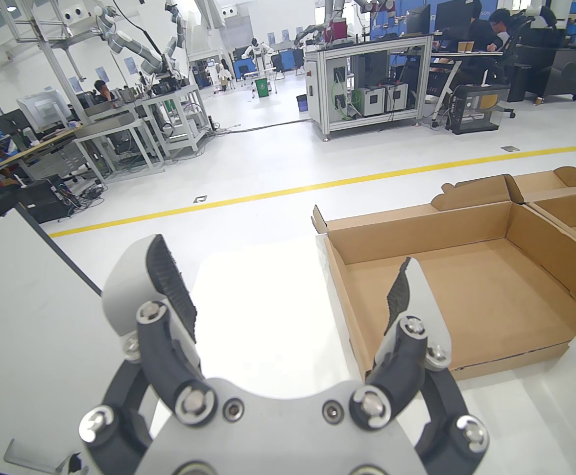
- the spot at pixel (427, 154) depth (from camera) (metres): 2.26
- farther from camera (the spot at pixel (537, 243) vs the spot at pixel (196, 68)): spot at pixel (196, 68)
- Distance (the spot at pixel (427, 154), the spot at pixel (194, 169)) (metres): 2.64
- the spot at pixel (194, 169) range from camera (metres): 2.99
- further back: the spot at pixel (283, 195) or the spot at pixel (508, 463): spot at pixel (283, 195)
